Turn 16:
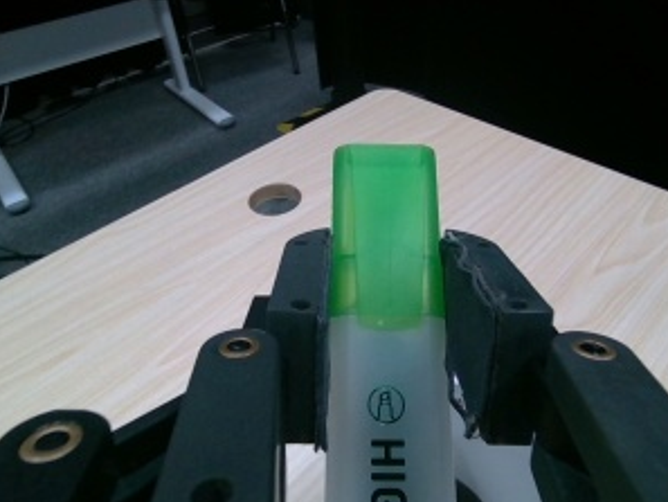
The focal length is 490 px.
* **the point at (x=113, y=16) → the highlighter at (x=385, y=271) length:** 80.0 in
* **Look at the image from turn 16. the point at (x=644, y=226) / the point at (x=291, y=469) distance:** 13.8 in
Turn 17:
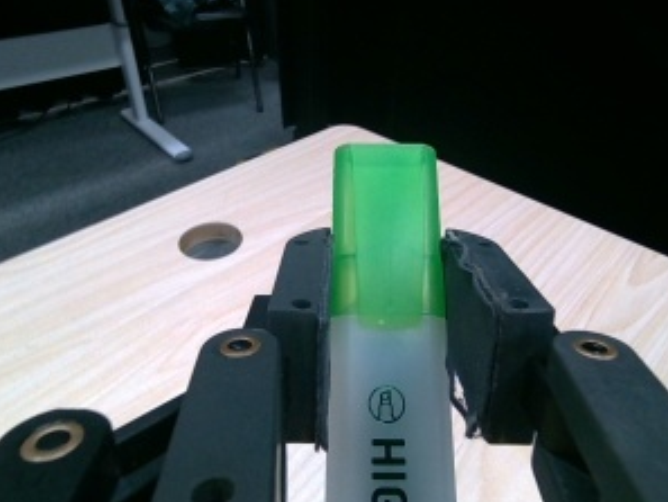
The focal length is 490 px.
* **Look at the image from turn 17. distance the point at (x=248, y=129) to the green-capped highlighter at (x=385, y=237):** 77.9 in
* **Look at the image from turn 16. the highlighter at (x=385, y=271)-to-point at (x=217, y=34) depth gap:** 91.2 in
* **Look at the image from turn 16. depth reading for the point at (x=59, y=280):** 15.9 in
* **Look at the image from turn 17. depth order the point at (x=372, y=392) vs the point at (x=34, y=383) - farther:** The point at (x=34, y=383)
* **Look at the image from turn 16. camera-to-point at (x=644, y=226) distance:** 16.1 in
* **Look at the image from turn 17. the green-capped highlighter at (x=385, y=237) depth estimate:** 4.1 in
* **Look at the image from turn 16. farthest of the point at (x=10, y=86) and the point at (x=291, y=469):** The point at (x=10, y=86)
